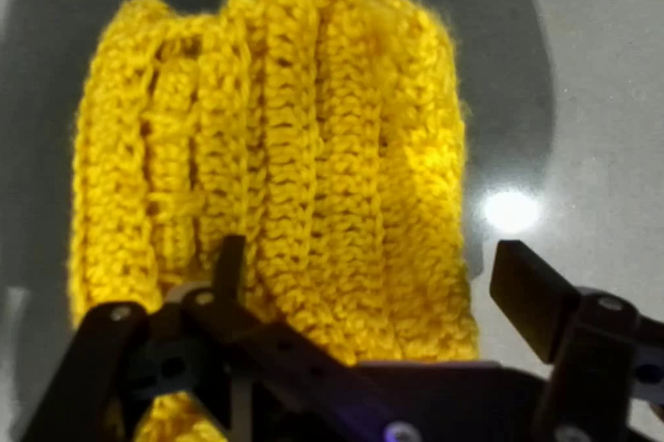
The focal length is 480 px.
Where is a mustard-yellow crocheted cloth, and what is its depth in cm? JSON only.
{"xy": [291, 168], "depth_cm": 15.8}
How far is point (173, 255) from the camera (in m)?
0.151
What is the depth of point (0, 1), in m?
0.186
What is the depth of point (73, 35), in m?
0.190
